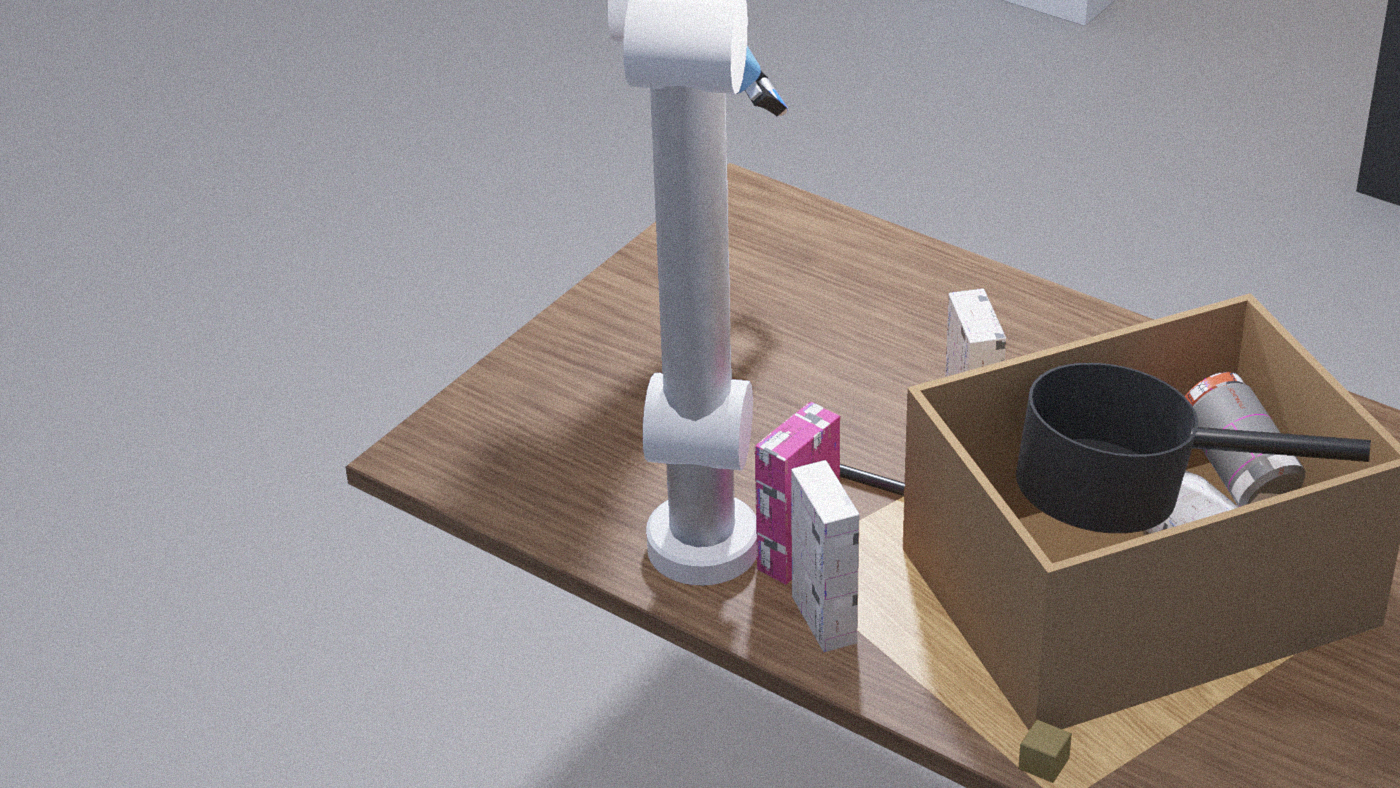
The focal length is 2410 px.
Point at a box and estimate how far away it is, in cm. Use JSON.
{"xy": [825, 555], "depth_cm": 237.7}
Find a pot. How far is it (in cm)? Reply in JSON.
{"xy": [1130, 427], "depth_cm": 251.1}
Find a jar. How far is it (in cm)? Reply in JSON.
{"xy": [1247, 414], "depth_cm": 242.7}
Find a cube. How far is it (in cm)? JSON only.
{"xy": [1044, 751], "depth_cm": 229.5}
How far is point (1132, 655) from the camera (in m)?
2.340
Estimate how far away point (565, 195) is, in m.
4.613
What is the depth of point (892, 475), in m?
2.674
